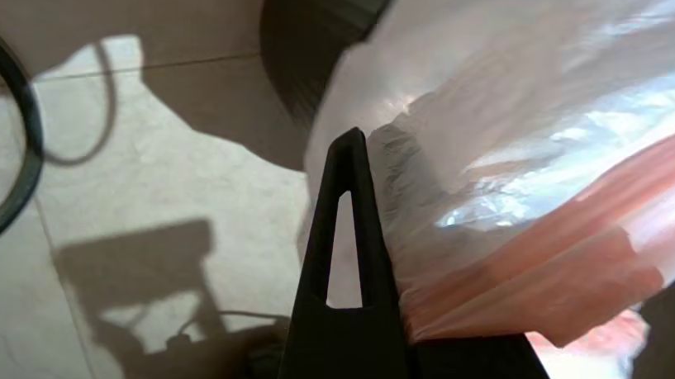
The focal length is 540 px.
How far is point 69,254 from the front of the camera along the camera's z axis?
1.676 feet

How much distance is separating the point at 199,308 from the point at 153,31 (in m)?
0.301

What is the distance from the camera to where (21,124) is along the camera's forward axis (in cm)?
44.0

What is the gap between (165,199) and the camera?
51.7cm

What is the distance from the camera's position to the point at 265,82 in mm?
496

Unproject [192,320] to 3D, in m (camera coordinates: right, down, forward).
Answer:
(-0.161, 0.144, 0.596)

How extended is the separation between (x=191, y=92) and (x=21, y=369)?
34.2 centimetres

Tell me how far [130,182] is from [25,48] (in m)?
0.144

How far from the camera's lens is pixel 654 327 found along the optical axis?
3.192 ft

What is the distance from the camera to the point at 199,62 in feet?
1.538

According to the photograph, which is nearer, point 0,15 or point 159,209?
point 0,15

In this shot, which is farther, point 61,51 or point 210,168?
point 210,168

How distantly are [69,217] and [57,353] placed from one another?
0.164 m

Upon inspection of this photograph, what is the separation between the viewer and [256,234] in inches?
22.44

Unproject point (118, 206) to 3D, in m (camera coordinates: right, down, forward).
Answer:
(-0.207, 0.015, 0.504)

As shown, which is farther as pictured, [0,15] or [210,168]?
[210,168]

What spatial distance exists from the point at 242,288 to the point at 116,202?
17.0 centimetres

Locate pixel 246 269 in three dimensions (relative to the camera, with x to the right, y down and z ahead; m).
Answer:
(-0.099, 0.086, 0.587)

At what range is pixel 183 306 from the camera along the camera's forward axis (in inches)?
22.95

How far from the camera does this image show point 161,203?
51.8 centimetres

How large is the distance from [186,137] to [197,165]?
3.1 cm
